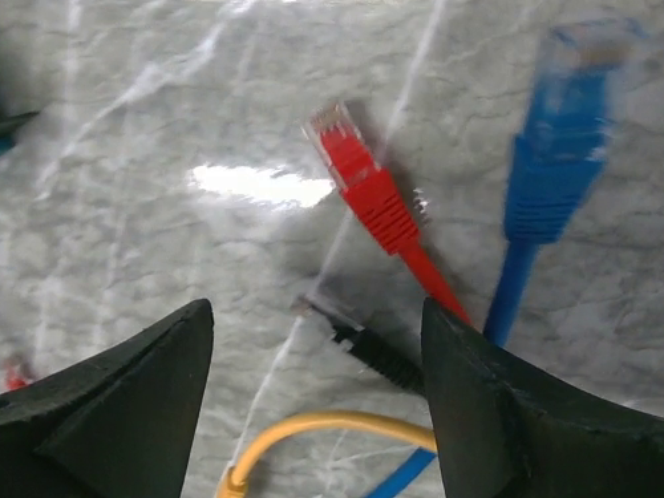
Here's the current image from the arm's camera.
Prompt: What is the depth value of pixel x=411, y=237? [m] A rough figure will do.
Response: Roughly 0.14 meters from the viewpoint.

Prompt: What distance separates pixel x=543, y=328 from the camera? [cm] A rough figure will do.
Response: Estimated at 14 centimeters.

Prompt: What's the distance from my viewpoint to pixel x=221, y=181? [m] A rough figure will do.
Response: The depth is 0.17 meters.

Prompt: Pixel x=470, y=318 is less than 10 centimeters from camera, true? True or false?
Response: false

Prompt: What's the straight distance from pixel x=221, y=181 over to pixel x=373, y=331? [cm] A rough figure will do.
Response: About 7 centimeters, straight-line.

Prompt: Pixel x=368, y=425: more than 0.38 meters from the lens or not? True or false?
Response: false

